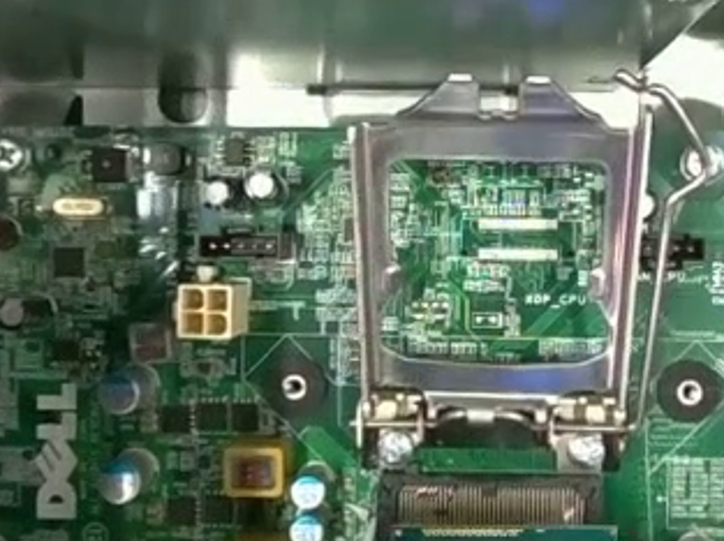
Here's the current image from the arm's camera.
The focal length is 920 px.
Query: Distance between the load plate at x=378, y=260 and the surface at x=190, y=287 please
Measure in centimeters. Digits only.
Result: 3.4
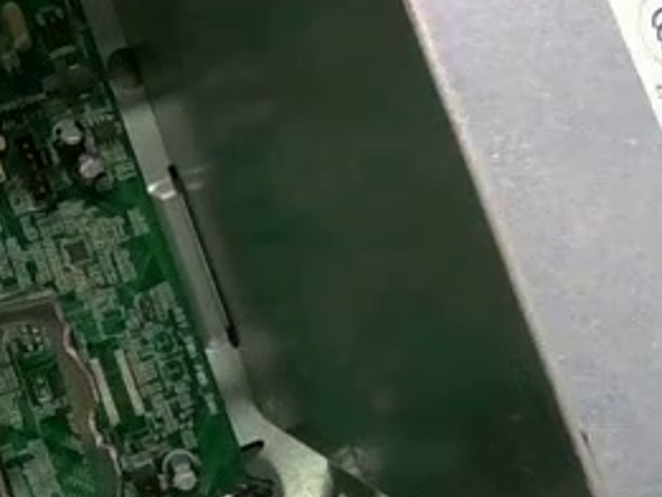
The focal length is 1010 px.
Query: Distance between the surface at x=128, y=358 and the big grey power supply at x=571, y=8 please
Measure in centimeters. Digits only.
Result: 15.0
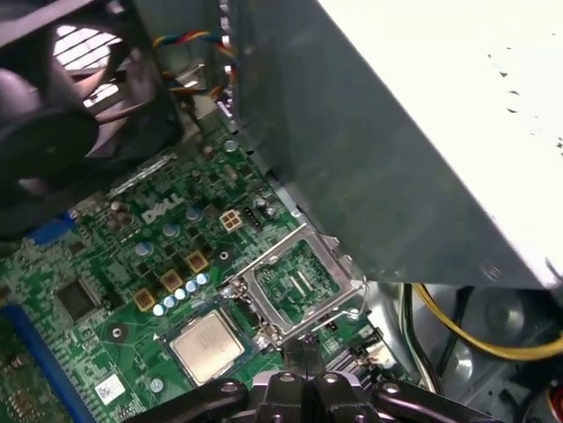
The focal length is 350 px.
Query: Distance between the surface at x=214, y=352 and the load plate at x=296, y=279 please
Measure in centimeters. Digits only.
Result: 6.4
